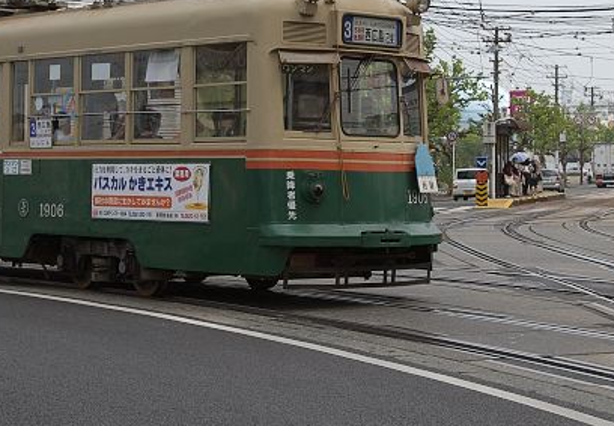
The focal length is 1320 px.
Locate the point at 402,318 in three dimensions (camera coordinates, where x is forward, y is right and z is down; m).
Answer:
(11.49, 0.83, 0.91)

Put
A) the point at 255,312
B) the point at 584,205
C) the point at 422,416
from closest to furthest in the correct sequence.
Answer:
the point at 422,416
the point at 255,312
the point at 584,205

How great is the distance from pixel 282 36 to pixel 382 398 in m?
5.34

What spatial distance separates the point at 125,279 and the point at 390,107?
3.27 m

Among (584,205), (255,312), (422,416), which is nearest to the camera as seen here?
(422,416)

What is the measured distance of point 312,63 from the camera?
40.2ft

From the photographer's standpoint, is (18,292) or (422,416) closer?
(422,416)

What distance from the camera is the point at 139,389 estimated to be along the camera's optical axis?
7.80 meters

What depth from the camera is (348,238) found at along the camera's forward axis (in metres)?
12.1

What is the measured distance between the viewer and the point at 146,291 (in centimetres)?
1314

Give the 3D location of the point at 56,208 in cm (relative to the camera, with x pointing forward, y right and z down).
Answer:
(1378, -264, -5)

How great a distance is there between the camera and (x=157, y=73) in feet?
42.0

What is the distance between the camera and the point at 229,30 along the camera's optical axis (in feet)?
40.2

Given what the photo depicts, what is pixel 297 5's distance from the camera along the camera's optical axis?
40.1 ft

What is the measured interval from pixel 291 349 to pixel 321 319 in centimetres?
189

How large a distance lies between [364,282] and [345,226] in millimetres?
2441

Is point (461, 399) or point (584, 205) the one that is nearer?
point (461, 399)

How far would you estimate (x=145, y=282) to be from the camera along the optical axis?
1316cm

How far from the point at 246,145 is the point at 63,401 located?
506 centimetres

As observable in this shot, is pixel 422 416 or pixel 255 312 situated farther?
pixel 255 312

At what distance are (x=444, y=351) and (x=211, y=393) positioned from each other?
240cm

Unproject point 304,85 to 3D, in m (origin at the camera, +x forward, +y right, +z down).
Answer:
(12.30, -0.02, -1.20)

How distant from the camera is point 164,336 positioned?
10.1m
